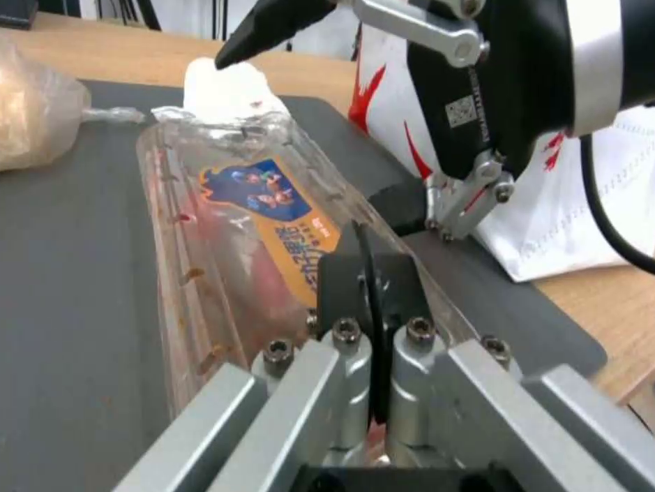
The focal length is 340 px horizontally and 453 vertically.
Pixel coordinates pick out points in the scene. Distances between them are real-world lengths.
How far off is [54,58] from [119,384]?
415 millimetres

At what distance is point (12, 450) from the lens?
0.109m

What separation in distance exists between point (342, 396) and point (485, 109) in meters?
0.101

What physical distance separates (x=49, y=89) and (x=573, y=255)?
14.47 inches

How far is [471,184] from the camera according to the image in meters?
0.153

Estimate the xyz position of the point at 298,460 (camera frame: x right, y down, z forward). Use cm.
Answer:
(-0.6, 3.2, 6.8)

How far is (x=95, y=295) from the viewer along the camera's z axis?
15.8 cm

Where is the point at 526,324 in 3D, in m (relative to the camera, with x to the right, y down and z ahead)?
(0.128, 0.038, 0.216)

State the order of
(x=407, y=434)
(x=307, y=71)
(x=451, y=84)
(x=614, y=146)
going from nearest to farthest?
(x=407, y=434)
(x=451, y=84)
(x=614, y=146)
(x=307, y=71)

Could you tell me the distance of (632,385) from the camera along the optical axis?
0.659 ft

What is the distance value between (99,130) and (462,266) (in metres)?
0.291

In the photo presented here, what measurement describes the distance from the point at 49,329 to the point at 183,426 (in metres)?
0.111

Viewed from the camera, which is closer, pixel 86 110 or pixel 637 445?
pixel 637 445

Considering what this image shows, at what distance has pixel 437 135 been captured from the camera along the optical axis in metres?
0.144

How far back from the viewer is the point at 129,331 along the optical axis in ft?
0.489

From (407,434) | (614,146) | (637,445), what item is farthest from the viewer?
(614,146)

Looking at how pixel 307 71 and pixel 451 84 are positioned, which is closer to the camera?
pixel 451 84

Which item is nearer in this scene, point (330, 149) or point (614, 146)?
point (614, 146)

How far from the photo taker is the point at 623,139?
8.73 inches

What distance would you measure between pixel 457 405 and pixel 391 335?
0.076 feet

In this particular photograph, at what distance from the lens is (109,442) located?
11.6cm

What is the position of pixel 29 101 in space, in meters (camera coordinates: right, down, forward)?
(-0.177, -0.064, 0.201)

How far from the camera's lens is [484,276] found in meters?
0.244
